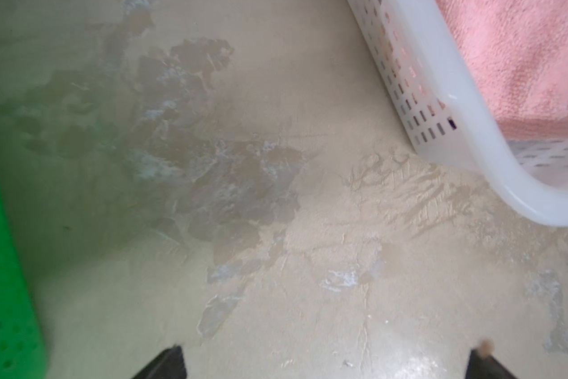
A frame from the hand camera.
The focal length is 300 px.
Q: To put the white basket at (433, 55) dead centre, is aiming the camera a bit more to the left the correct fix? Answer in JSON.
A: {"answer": "no"}
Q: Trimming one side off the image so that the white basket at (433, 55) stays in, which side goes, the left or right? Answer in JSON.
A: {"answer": "left"}
